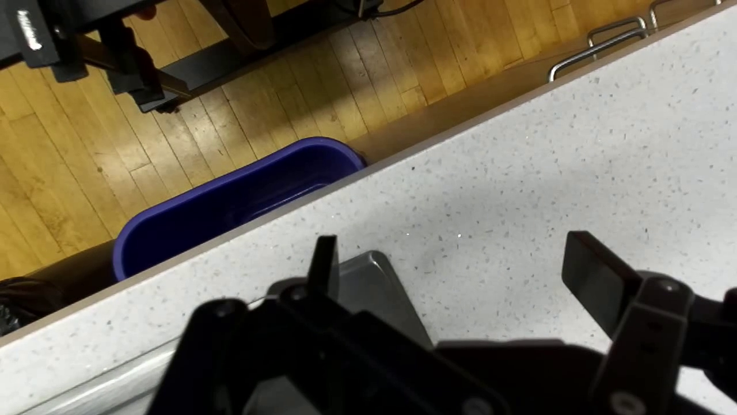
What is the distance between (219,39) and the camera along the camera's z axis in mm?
1006

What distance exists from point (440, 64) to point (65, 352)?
3.492ft

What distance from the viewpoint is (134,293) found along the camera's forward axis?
24.2 centimetres

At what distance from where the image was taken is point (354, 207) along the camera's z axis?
0.253 meters

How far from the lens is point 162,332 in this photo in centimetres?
24.8

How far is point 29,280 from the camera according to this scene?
0.695m

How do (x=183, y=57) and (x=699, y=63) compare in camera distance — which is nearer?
(x=699, y=63)

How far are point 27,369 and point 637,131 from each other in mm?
395

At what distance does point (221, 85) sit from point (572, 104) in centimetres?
96.1

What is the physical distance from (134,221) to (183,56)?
0.568m

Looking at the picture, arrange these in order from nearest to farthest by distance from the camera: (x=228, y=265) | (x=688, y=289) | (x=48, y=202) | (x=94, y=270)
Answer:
(x=688, y=289) → (x=228, y=265) → (x=94, y=270) → (x=48, y=202)

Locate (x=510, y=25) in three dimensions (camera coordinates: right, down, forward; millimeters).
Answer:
(373, -491, 1138)

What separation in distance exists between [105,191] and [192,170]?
0.214 metres

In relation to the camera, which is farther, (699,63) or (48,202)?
(48,202)

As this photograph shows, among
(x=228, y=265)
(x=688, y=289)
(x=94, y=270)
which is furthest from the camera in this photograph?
(x=94, y=270)

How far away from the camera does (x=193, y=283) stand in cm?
24.6

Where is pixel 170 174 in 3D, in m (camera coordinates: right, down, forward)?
(-0.510, -0.086, 1.072)

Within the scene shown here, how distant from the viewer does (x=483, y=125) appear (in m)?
0.256

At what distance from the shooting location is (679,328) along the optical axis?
91mm

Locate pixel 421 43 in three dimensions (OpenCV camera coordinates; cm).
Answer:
(13.0, -43.3, 111.1)

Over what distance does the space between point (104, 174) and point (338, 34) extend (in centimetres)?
67.9

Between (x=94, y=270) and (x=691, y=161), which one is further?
(x=94, y=270)

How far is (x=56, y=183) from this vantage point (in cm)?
103.2
